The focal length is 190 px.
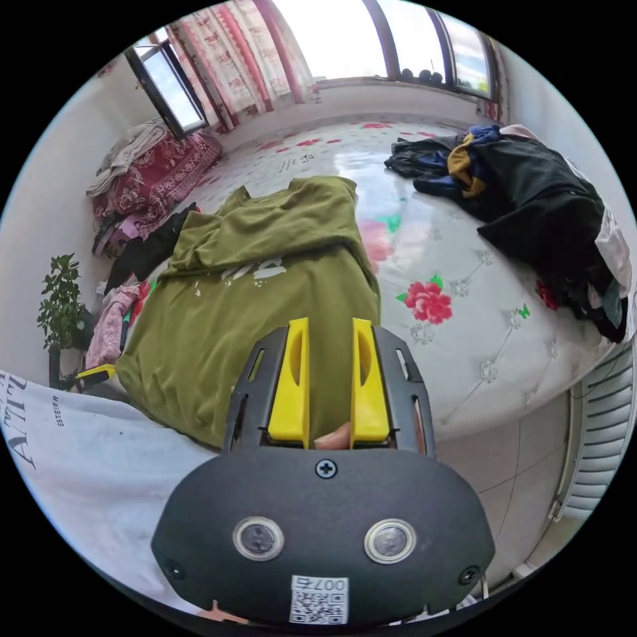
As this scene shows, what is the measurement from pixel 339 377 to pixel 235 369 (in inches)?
6.22

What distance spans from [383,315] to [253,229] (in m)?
0.373

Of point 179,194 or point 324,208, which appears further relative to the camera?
point 179,194

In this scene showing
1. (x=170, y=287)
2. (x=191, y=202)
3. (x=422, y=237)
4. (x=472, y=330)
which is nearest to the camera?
(x=472, y=330)

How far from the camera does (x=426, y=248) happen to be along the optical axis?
1.012 feet

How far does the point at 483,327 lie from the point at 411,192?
399mm

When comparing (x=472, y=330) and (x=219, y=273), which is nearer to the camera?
(x=472, y=330)

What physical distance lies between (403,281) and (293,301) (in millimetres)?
186

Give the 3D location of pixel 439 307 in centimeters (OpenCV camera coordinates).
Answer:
(18.9, -3.0, 26.0)

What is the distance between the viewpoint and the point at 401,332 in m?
0.257

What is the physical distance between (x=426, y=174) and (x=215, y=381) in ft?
2.428

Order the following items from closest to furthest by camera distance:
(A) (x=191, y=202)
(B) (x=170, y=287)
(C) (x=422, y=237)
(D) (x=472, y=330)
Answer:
1. (D) (x=472, y=330)
2. (C) (x=422, y=237)
3. (B) (x=170, y=287)
4. (A) (x=191, y=202)

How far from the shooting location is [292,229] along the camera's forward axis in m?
0.352

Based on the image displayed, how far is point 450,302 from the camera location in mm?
259

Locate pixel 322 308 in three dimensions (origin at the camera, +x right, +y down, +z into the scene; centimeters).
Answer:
(0.3, -2.7, 27.5)

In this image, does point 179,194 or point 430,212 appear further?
point 179,194

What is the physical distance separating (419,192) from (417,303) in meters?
0.364

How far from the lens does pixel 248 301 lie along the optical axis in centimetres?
32.7

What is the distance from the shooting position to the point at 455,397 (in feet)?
0.680

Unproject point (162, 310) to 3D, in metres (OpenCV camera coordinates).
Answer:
(-0.421, -0.041, 0.389)

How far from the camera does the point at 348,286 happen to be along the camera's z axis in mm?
279

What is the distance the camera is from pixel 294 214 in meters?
0.380

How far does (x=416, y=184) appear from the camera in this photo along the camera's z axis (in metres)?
0.377
